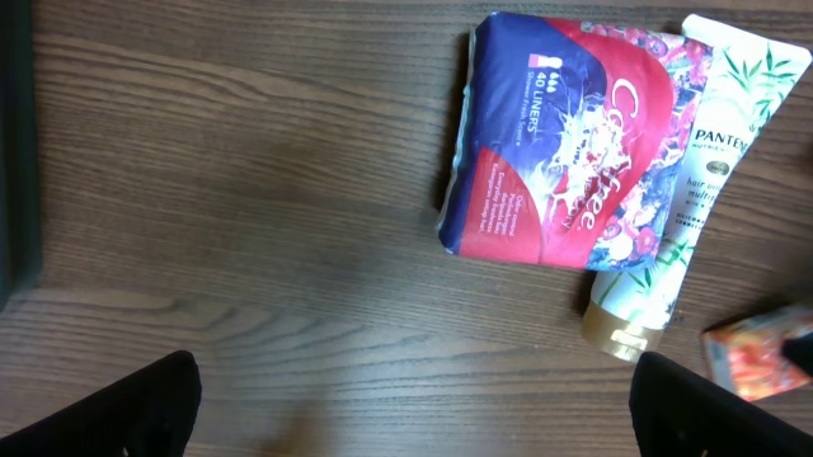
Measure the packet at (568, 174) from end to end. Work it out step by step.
Actual span ~ 12.8 cm
Edge pixels: (553, 264), (594, 24)
Span in the image = sqrt((594 - 553)**2 + (264 - 24)**2) = 243 px
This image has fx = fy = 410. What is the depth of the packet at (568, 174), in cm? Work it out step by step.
Distance = focal length * actual span / span in the image = 410 * 12.8 / 243 = 21.6 cm
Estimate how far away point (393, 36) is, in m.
0.254
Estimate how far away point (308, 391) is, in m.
0.316
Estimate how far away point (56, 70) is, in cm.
25.0
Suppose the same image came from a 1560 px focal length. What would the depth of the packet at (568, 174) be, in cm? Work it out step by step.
Distance = focal length * actual span / span in the image = 1560 * 12.8 / 243 = 82.2 cm
